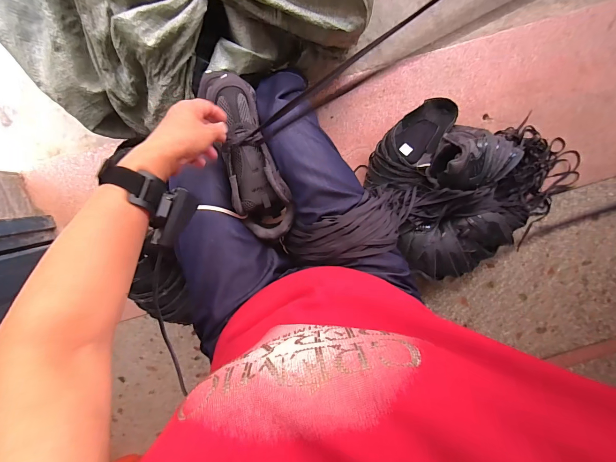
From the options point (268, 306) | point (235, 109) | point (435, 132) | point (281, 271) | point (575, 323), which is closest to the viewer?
point (268, 306)

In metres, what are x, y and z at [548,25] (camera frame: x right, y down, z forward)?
(0.690, -0.589, 0.867)

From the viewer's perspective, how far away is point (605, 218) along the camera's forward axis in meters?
0.992

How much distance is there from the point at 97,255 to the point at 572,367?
1451mm

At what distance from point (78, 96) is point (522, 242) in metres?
1.241

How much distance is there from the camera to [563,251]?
997 mm

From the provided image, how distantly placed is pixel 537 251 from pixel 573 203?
0.182 metres

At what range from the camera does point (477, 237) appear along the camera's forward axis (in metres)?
0.756

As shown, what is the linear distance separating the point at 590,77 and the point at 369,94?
2.145 feet

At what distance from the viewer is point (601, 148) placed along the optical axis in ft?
3.023

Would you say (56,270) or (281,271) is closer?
(56,270)

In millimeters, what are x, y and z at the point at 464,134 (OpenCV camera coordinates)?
(351, -216, 678)

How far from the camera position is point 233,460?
155 millimetres

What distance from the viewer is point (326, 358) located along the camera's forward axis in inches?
7.54

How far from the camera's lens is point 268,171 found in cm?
44.9

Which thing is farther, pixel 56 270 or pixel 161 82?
pixel 161 82

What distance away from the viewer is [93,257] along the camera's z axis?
253 millimetres

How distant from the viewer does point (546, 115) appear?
903mm

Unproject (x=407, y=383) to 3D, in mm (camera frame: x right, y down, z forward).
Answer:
(54, 83, 165)

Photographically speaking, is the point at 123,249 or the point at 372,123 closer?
the point at 123,249

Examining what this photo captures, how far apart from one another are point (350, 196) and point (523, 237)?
816 millimetres

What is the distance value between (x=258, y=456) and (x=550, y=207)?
1.152m

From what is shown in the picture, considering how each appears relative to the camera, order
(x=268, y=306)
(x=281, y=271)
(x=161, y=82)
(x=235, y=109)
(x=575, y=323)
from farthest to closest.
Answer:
(x=575, y=323)
(x=161, y=82)
(x=281, y=271)
(x=235, y=109)
(x=268, y=306)
